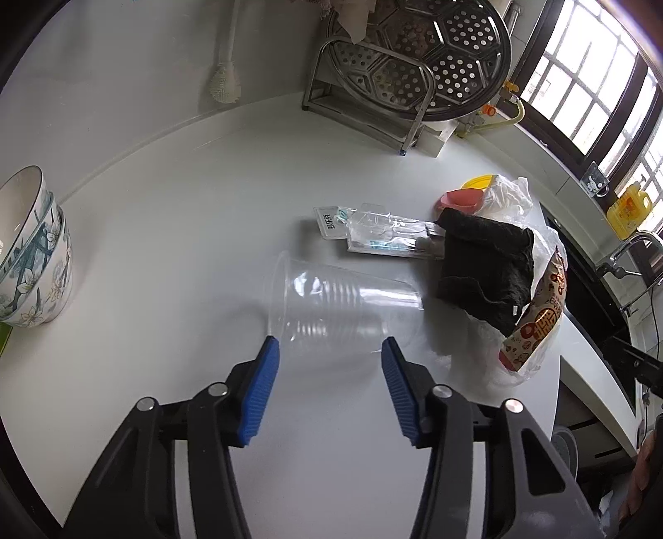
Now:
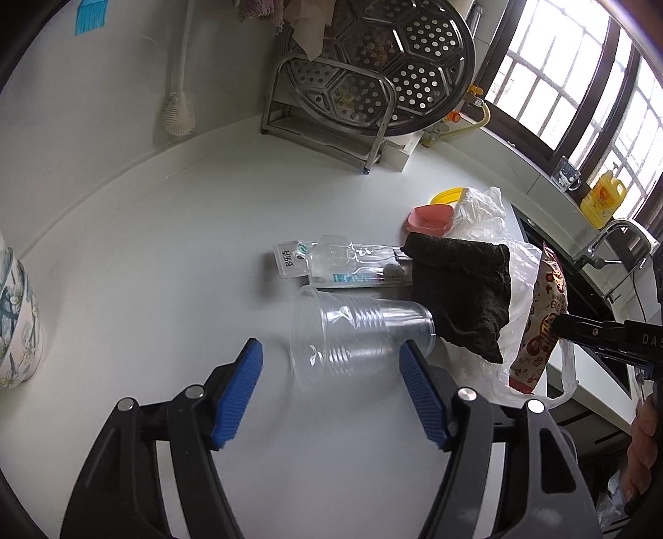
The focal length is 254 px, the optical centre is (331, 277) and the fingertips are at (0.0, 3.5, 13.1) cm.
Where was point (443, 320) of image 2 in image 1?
[470, 290]
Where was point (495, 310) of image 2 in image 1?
[520, 286]
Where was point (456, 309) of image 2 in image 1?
[484, 281]
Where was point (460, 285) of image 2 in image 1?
[489, 261]
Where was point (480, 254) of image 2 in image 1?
[509, 234]
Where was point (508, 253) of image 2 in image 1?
[533, 237]
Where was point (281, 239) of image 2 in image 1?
[321, 204]
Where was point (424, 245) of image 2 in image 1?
[458, 220]
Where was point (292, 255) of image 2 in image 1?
[334, 218]
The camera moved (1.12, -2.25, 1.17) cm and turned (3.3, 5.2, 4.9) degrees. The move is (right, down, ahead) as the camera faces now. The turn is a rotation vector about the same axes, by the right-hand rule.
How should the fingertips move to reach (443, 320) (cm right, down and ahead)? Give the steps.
In image 1: (470, 290)
Lens distortion: too large to triangulate
Depth by eye ≈ 19.8 cm
Right of the camera ≈ 9.4 cm
Down from the camera ≈ 3.7 cm
Offset = (right, down, depth) - fingertips = (9.4, 3.7, 19.8) - (0.0, 3.5, 13.1) = (9.4, 0.2, 6.7) cm
Between the fingers? no
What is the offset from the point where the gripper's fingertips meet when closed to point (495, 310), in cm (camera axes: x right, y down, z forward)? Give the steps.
In image 1: (520, 286)
Lens distortion: too large to triangulate
Depth by eye ≈ 18.5 cm
Right of the camera ≈ 14.1 cm
Down from the camera ≈ 2.9 cm
Offset = (right, down, depth) - fingertips = (14.1, 2.9, 18.5) - (0.0, 3.5, 13.1) = (14.1, -0.6, 5.4) cm
Between the fingers? no
